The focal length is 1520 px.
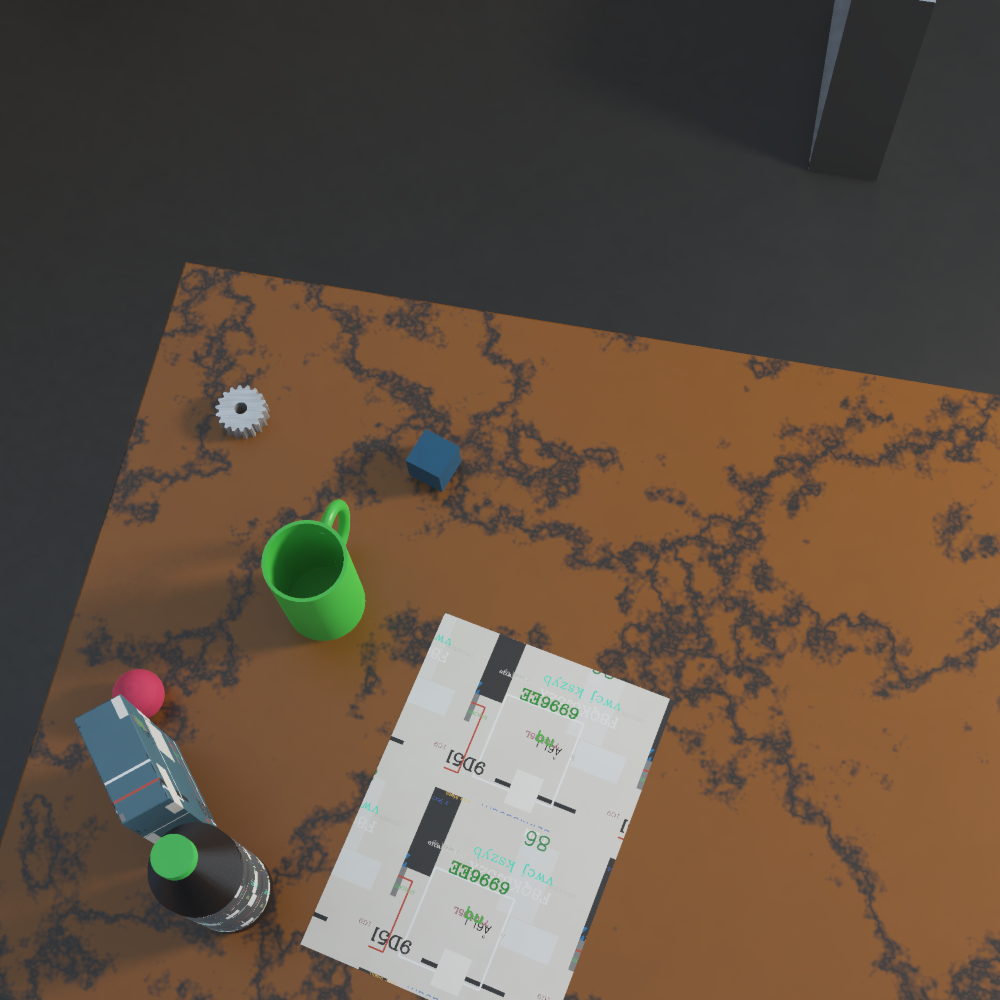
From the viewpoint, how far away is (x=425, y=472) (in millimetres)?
1329

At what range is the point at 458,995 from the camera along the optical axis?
119.9 centimetres

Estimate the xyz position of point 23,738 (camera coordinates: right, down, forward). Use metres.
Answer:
(-0.687, 0.344, 2.193)

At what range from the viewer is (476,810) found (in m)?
1.250

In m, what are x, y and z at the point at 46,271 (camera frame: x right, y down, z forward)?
(-0.737, -0.371, 2.474)

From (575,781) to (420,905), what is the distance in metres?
0.160

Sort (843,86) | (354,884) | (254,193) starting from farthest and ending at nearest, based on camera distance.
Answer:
(254,193) → (843,86) → (354,884)

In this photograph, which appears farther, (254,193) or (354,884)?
(254,193)

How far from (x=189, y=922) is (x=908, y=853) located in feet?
1.908

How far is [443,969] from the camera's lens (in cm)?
120.6

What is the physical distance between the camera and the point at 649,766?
1.257 meters

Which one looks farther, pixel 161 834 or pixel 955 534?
pixel 955 534

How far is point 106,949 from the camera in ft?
4.014

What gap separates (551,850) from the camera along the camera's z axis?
1.236 m

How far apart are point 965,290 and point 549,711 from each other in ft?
4.596

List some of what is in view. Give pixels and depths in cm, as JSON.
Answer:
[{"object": "mug", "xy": [312, 571], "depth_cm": 132.8}, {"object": "bottle", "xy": [209, 878], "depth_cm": 107.8}]

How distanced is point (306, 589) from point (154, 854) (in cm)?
32.8

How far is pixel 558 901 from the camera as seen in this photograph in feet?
4.007
